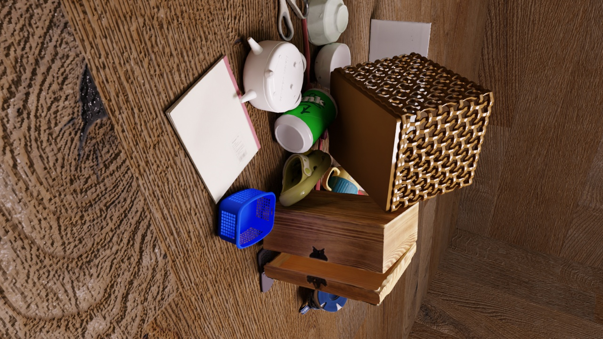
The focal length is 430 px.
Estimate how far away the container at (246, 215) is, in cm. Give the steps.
Edges: (246, 188), (246, 247)
Actual span across the line of sight ~ 11.0 cm
Span in the image = 247 - 188 = 59 px
Depth = focal length * actual span / span in the image = 430 * 11.0 / 59 = 80.2 cm
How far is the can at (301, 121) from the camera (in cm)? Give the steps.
Edges: (331, 95), (280, 145)
Actual span across the line of sight ~ 14.9 cm
Span in the image = sqrt((331 - 280)**2 + (145 - 95)**2) = 71 px
Depth = focal length * actual span / span in the image = 430 * 14.9 / 71 = 90.2 cm
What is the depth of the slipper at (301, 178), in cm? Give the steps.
Edges: (321, 150), (280, 203)
Actual span across the line of sight ~ 14.8 cm
Span in the image = sqrt((321 - 280)**2 + (203 - 150)**2) = 67 px
Depth = focal length * actual span / span in the image = 430 * 14.8 / 67 = 95.0 cm
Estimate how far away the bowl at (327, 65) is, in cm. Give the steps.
Edges: (328, 44), (328, 88)
Actual span across the line of sight ~ 10.1 cm
Span in the image = 88 - 44 = 44 px
Depth = focal length * actual span / span in the image = 430 * 10.1 / 44 = 98.7 cm
